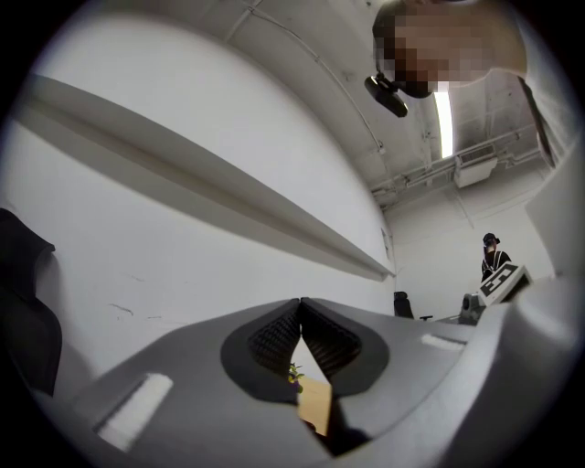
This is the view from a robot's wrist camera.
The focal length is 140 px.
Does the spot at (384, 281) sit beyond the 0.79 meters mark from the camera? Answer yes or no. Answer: Yes.
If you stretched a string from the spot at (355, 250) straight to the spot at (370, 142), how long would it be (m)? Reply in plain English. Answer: From the spot at (355, 250) to the spot at (370, 142) it is 1.61 meters.
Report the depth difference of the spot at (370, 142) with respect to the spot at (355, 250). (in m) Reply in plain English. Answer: How much farther the spot at (370, 142) is than the spot at (355, 250) from the camera: 0.52 meters.
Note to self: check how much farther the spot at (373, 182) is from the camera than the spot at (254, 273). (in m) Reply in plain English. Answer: The camera's distance to the spot at (373, 182) is greater than its distance to the spot at (254, 273) by 1.71 meters.
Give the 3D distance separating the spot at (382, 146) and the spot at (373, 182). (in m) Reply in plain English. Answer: The direct distance between the spot at (382, 146) and the spot at (373, 182) works out to 0.82 meters.
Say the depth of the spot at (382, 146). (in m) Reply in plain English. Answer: Seen from the camera, the spot at (382, 146) lies at a depth of 1.49 meters.
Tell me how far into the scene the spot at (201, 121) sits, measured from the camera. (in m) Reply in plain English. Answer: The spot at (201, 121) appears at a camera distance of 0.34 meters.
